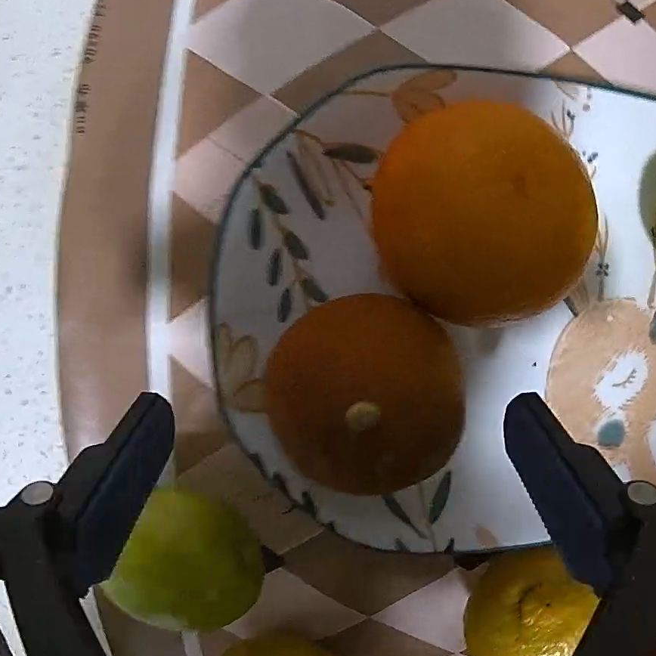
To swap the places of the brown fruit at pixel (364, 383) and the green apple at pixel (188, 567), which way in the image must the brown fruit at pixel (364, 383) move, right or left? left
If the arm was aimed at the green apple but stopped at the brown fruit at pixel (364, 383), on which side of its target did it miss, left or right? right
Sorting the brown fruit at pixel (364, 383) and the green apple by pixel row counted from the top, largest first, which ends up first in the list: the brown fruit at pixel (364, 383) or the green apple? the green apple
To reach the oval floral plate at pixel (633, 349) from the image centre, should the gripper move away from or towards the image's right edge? towards
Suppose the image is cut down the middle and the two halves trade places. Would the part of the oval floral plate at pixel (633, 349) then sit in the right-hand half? no
